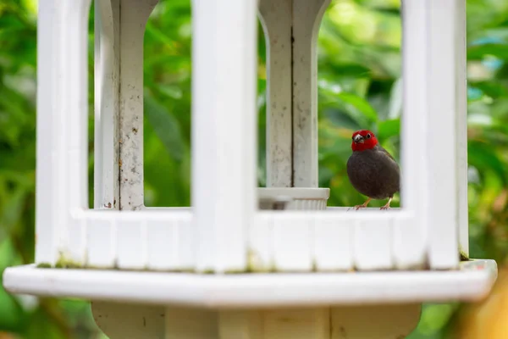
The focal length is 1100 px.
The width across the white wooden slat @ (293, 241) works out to 3.2 centimeters.
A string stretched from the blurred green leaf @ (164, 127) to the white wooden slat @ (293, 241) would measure 43.9 centimeters.
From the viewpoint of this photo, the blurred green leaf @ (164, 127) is 130.3 centimeters away.
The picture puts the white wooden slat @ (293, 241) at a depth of 90.0 centimeters.
